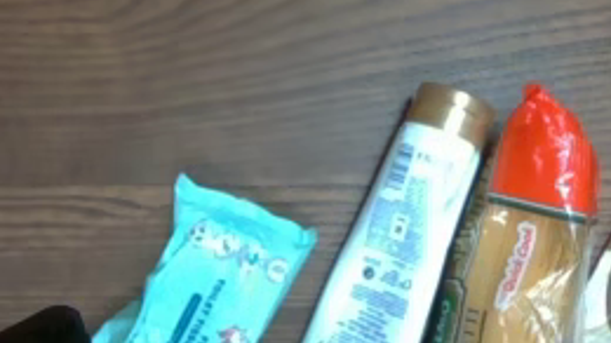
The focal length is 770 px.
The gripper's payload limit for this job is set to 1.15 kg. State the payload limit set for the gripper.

The gripper's payload limit is 1.15 kg.

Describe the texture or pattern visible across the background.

streaky wood grain

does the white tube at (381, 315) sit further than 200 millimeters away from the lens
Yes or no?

yes

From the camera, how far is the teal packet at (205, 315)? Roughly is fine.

About 424 millimeters from the camera.

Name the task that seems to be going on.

picking up household items

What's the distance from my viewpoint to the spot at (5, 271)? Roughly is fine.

It's 461 millimeters away.

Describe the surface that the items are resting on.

dark brown wooden surface

